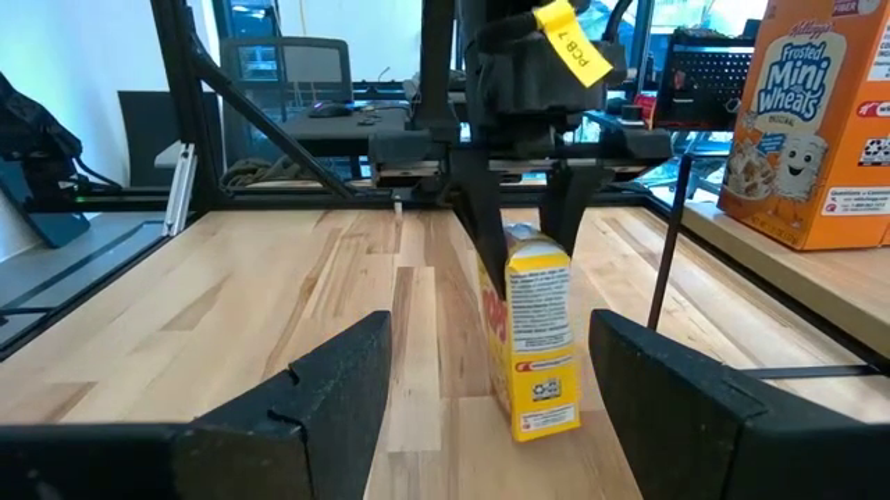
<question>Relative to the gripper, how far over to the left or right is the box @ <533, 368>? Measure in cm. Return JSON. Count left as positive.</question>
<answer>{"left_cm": -3.5}</answer>
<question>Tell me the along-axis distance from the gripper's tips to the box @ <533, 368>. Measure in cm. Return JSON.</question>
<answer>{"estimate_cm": 12.6}</answer>
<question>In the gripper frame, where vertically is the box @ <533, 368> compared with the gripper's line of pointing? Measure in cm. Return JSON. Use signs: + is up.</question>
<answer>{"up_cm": -10.1}</answer>
